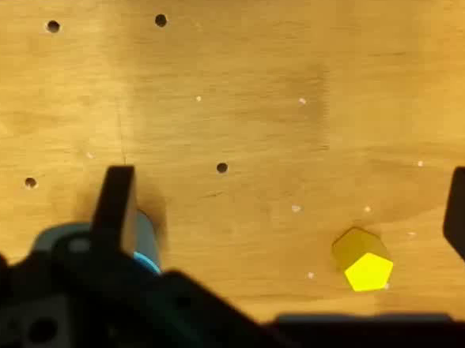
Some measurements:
What width must the gripper clear to close on the yellow block @ (x=364, y=263)? Tell me briefly.
Maybe 4.3 centimeters.
From this vantage point, how far off is the yellow block @ (x=364, y=263)? Tell me briefly.
Roughly 50.5 centimeters.
